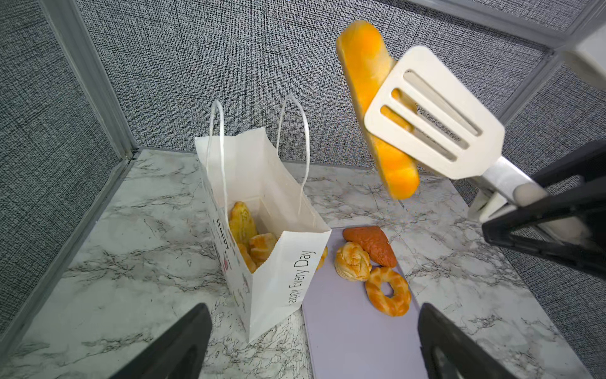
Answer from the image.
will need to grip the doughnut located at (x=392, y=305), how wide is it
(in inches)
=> Something like 4.0 inches.
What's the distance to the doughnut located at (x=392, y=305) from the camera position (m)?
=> 0.456 meters.
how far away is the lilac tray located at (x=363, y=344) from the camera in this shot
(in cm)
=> The camera is 41.8 centimeters from the lilac tray located at (x=363, y=344).
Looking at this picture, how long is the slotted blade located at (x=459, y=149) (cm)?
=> Roughly 8.8 centimeters.
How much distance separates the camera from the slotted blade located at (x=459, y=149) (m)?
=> The camera is 0.139 meters from the slotted blade located at (x=459, y=149).
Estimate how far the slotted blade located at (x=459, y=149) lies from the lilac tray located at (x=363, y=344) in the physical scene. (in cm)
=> Best guess: 41.3 centimeters.
